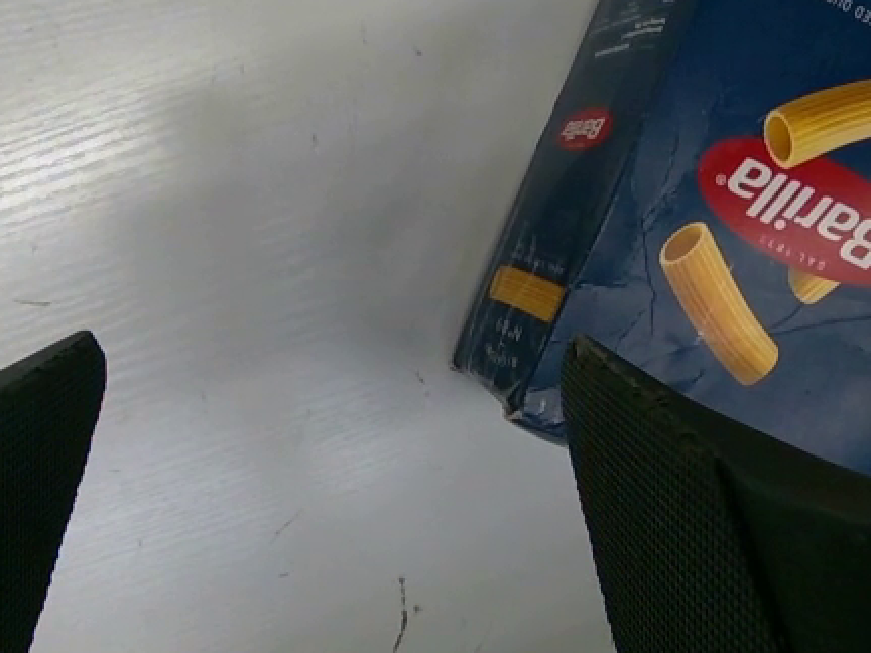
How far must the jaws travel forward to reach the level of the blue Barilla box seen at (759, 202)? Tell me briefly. Roughly 92 millimetres ahead of the tips.
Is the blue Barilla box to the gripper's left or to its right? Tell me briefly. Right, no doubt.
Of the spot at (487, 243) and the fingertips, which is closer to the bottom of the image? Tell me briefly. The fingertips are nearer the bottom of the image than the spot at (487, 243).
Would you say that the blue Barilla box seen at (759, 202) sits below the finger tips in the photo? No.
